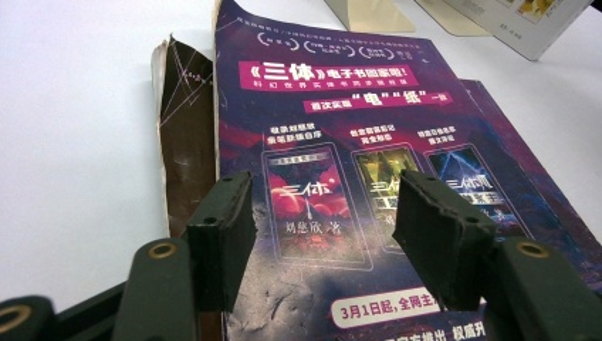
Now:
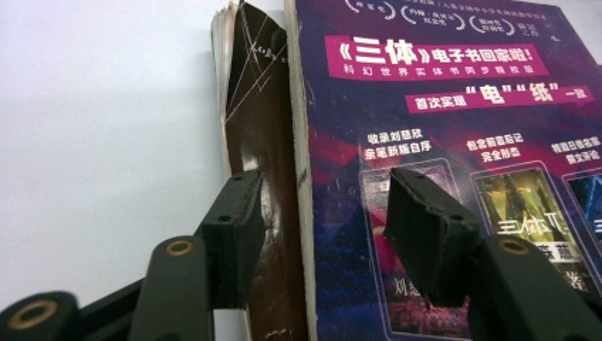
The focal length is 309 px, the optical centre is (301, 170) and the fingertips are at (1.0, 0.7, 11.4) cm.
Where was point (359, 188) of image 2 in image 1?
[261, 163]
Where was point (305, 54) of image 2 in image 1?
[221, 73]
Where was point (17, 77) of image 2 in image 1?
out of view
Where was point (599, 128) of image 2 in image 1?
[456, 120]
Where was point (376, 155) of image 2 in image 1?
[277, 141]
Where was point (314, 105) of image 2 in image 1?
[226, 107]
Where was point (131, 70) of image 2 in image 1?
[86, 96]
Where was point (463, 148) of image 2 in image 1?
[347, 135]
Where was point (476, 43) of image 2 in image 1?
[363, 65]
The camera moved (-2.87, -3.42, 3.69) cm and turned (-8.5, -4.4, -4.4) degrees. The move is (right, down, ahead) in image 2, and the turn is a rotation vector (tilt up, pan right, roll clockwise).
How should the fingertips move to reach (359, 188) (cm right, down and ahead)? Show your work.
Same point in image 1: (261, 163)
Lens distortion: small
With the camera's turn undone = (261, 163) rotated by (8.5, 4.4, 4.4) degrees = (287, 115)
Parallax in y = 115 - 188 = -73 px
Pixels from centre = 115 - 170 = -55 px
Depth = (focal length * move down - pixels from centre * move ahead) / parallax = (309 * (-3.42) - (-55) * 3.69) / (-73) = (-1056.78 - (-202.95)) / (-73) = -853.83 / (-73) = 11.7 cm
Right of the camera = (x - centre x) * depth / focal length = (359 - 301) * 11.7 / 309 = 2.2 cm
Down from the camera = (y - centre y) * depth / focal length = (188 - 170) * 11.7 / 309 = 0.7 cm
From the fingertips = (right, down, depth) - fingertips = (2.2, 0.7, 11.7) - (1.0, 0.7, 11.4) = (1.2, 0.0, 0.3) cm
Would closing now pinch that exact spot? yes
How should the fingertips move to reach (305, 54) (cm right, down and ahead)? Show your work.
Same point in image 1: (221, 73)
Lens distortion: small
With the camera's turn undone = (221, 73) rotated by (8.5, 4.4, 4.4) degrees = (252, 17)
Parallax in x = 252 - 305 = -53 px
Pixels from centre = 252 - 301 = -49 px
Depth = (focal length * move right - pixels from centre * move ahead) / parallax = (309 * (-2.87) - (-49) * 3.69) / (-53) = (-886.83 - (-180.81)) / (-53) = -706.02 / (-53) = 13.3 cm
Right of the camera = (x - centre x) * depth / focal length = (305 - 301) * 13.3 / 309 = 0.2 cm
Down from the camera = (y - centre y) * depth / focal length = (54 - 170) * 13.3 / 309 = -5.0 cm
From the fingertips = (right, down, depth) - fingertips = (0.2, -5.0, 13.3) - (1.0, 0.7, 11.4) = (-0.8, -5.7, 1.9) cm
Would closing now pinch that exact spot? no
